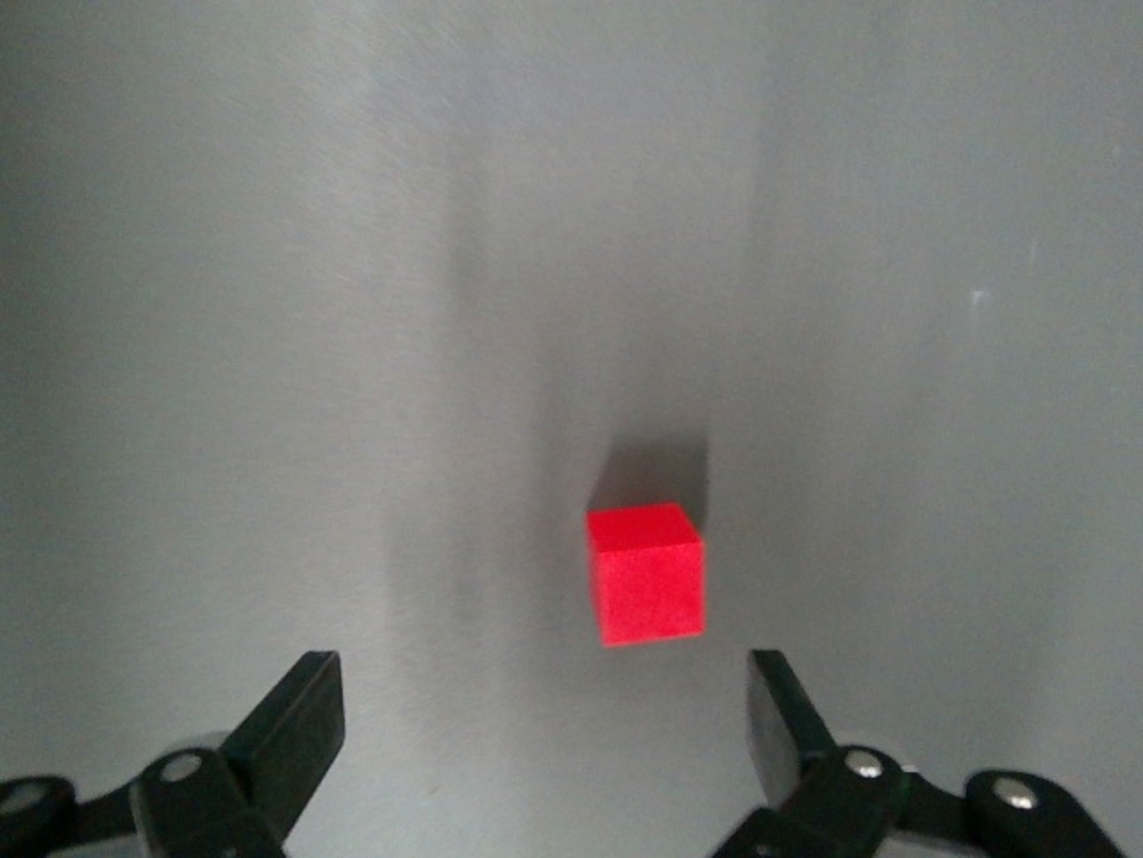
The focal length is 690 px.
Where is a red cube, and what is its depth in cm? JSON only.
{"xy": [645, 546], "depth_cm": 22.9}
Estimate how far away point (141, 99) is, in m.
0.203
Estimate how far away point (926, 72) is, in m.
0.227
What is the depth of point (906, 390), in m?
0.259
